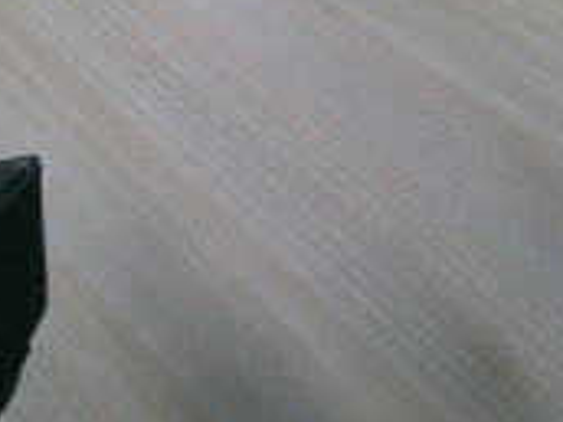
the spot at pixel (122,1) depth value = 16 cm.
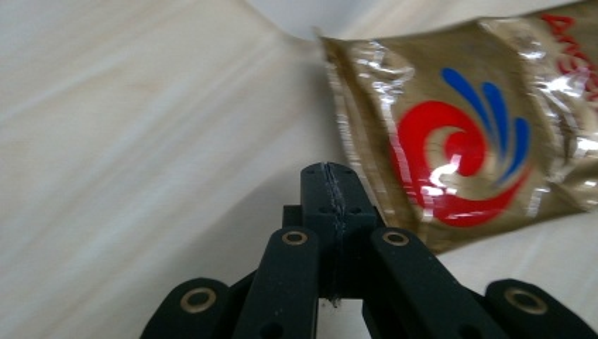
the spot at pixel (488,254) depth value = 12 cm.
